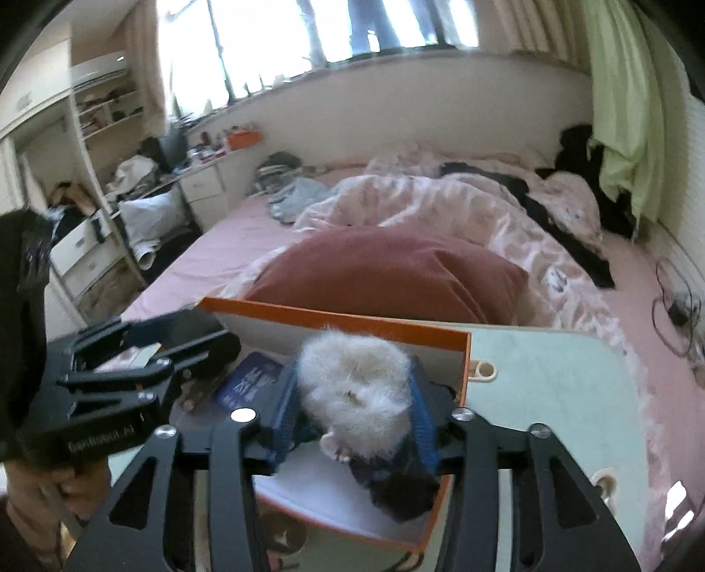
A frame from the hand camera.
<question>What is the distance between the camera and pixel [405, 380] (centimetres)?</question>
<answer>10.6 centimeters.</answer>
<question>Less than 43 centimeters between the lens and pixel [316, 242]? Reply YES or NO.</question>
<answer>YES.</answer>
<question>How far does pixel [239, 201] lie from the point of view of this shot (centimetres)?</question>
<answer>140.8 centimeters.</answer>
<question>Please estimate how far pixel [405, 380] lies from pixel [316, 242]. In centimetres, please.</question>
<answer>26.4 centimeters.</answer>
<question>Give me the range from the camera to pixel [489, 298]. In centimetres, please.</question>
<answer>26.3 centimeters.</answer>
